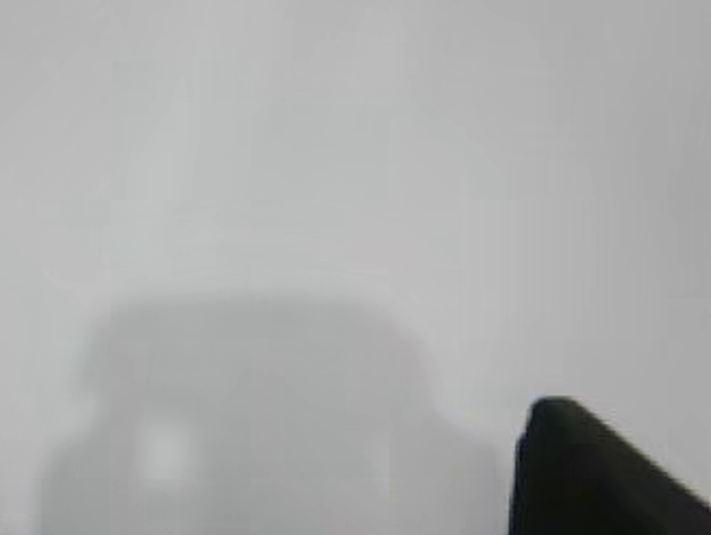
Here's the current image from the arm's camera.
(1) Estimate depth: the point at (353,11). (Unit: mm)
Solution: It's 312 mm away.
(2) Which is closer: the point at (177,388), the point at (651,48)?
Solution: Should be the point at (177,388).
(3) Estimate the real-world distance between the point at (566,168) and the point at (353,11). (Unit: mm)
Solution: Estimated: 76 mm.
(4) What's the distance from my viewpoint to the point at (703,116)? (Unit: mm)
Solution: 308 mm, roughly.
